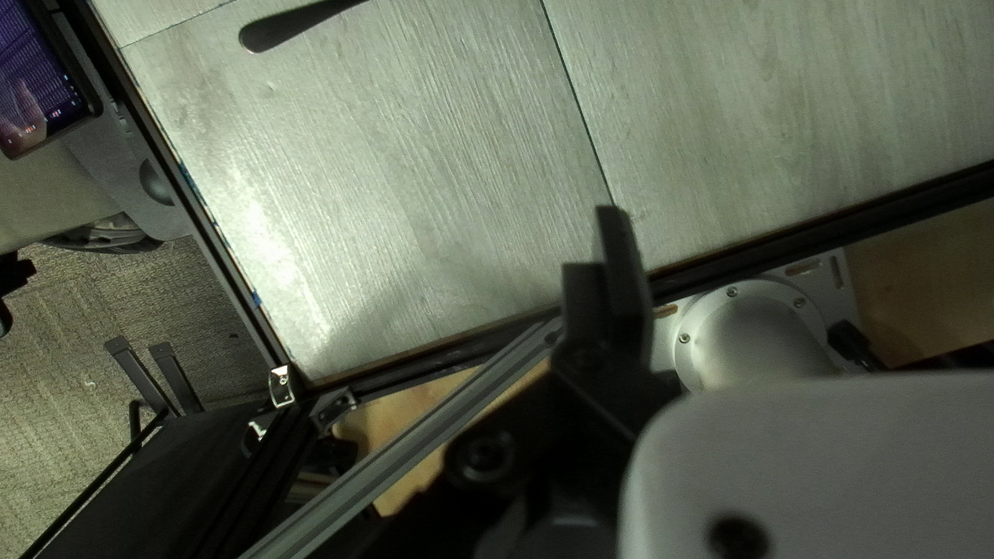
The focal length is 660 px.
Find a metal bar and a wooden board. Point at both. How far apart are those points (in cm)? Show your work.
Metal bar: pixel (160, 349), depth ≈ 161.2 cm
Wooden board: pixel (383, 146), depth ≈ 51.3 cm
Difference in the image plane ≈ 88.8 cm
Depth difference = 161.2 − 51.3 = 109.9 cm
Distance = √(difference in the image plane² + depth difference²) = √(88.8² + 109.9²) = 141.3 cm
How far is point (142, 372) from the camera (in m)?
1.608
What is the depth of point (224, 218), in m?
0.537
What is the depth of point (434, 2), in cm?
47.5
